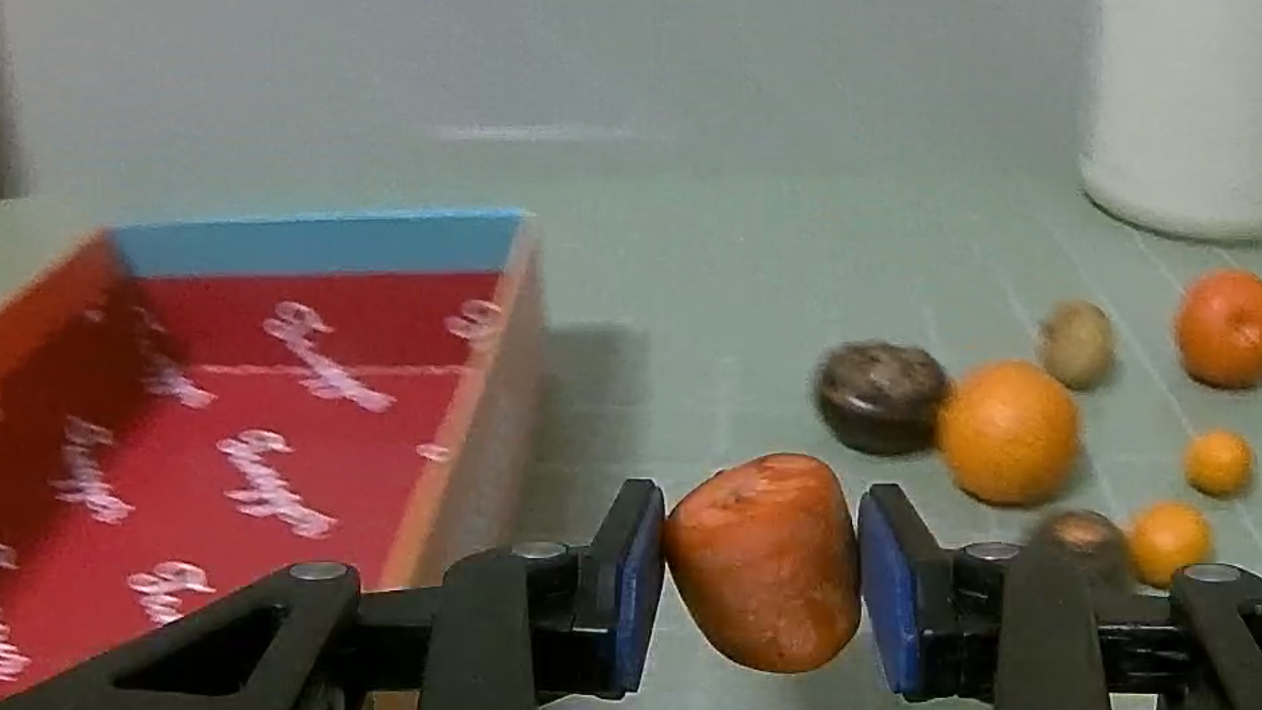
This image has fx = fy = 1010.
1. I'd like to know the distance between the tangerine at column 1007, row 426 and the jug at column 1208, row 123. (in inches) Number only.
9.0
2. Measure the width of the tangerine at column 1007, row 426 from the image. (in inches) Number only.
1.4
